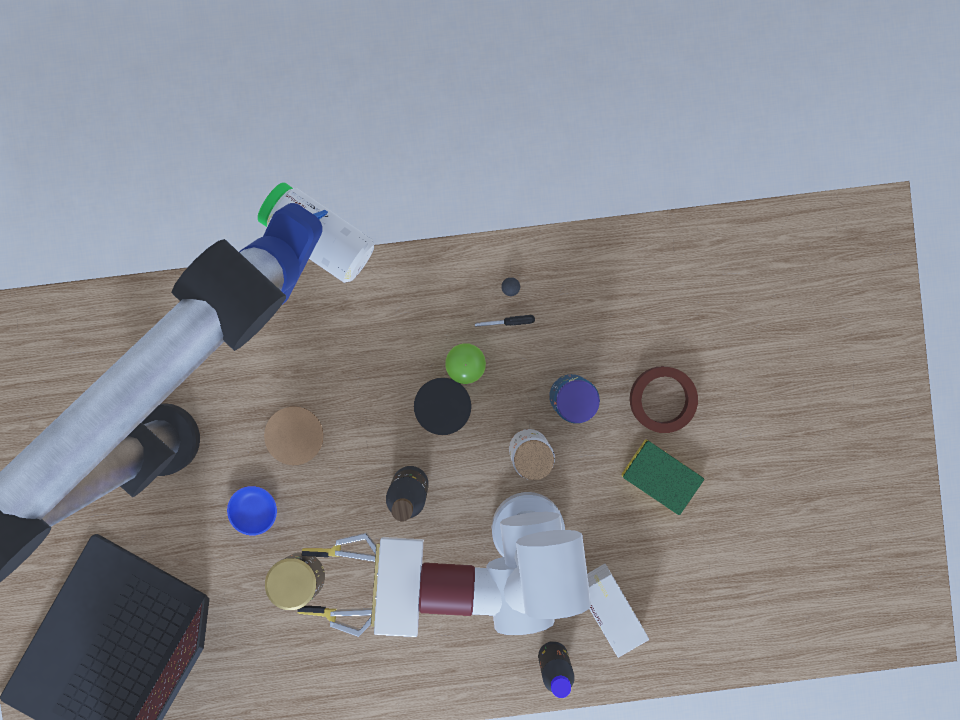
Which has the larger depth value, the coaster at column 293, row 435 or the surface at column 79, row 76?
surface at column 79, row 76
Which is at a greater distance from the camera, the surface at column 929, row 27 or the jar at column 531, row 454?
surface at column 929, row 27
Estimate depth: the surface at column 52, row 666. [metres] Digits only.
1.7
